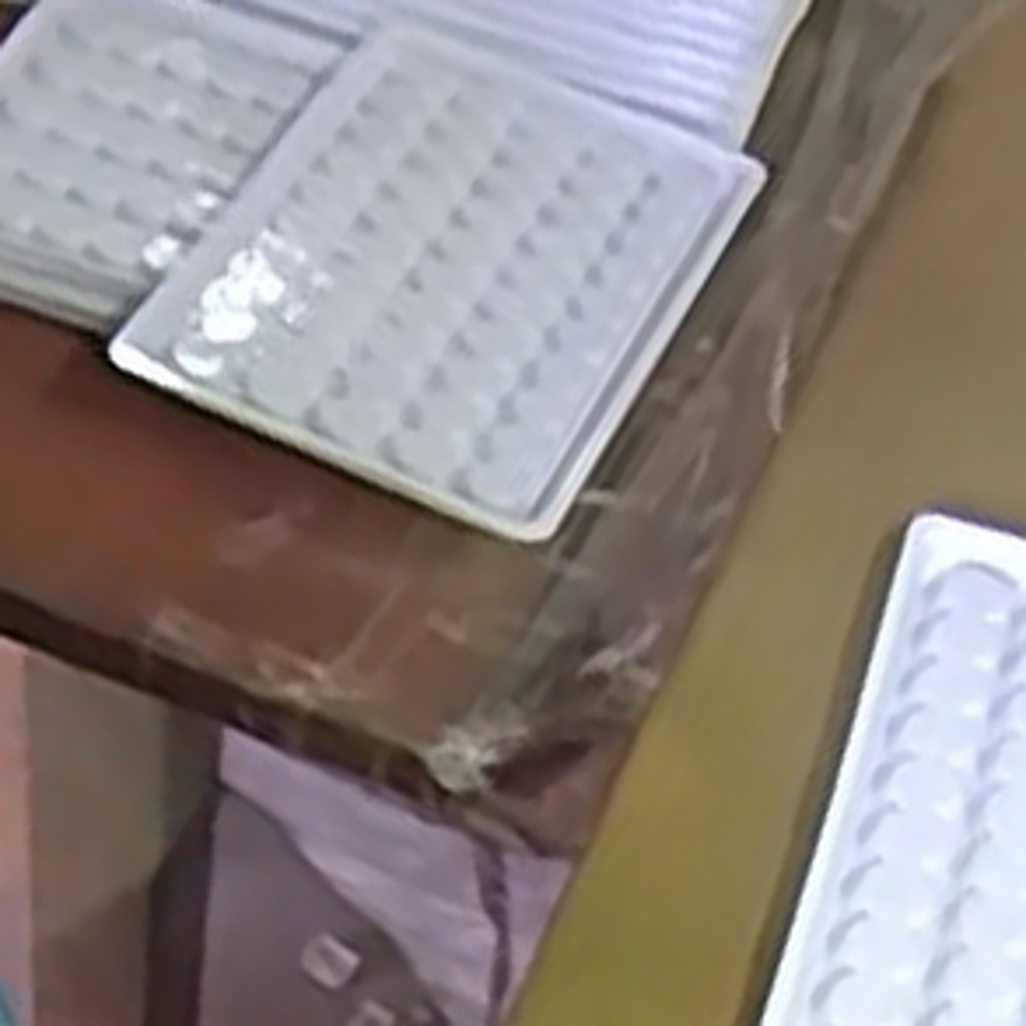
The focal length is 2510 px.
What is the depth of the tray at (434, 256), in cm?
51.8
